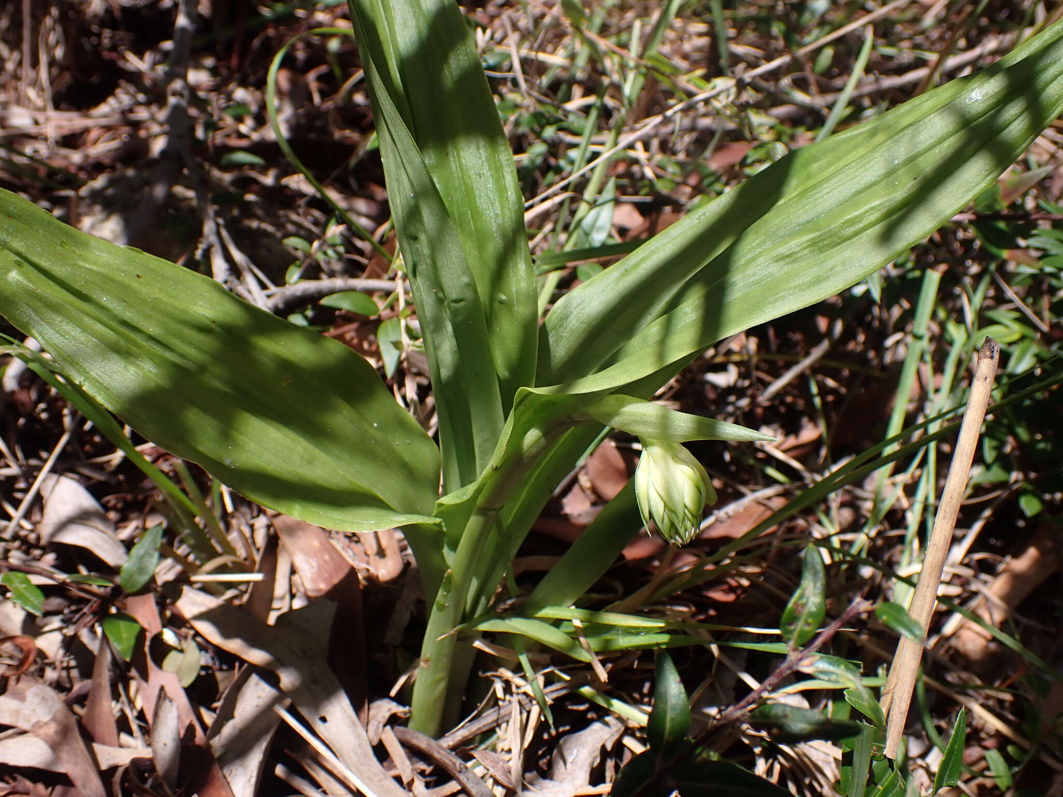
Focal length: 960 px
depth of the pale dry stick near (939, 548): 0.335m
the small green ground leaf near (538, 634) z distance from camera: 0.354m
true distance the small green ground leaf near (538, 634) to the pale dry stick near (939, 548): 0.146m
